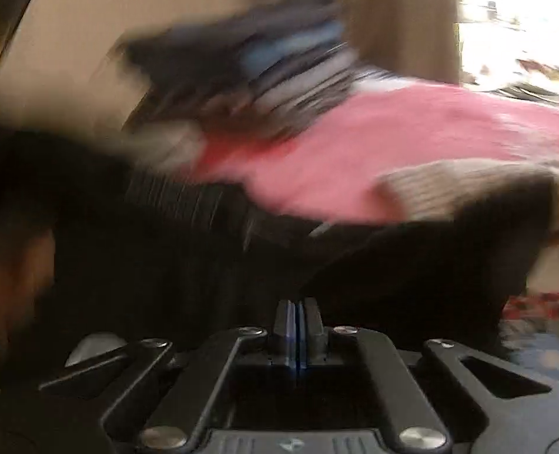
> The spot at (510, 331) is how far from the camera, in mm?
The camera is separated from the spot at (510, 331) by 234 millimeters.
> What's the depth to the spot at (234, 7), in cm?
The depth of the spot at (234, 7) is 131.2 centimeters.
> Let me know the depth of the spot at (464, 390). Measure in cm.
Along the camera's viewing axis, the spot at (464, 390) is 6.7 centimeters out.
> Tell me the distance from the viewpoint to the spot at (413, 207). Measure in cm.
The z-distance from the camera to the spot at (413, 207) is 34.5 centimeters.
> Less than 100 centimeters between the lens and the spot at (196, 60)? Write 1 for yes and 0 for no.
1
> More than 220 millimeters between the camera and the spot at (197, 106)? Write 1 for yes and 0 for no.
1
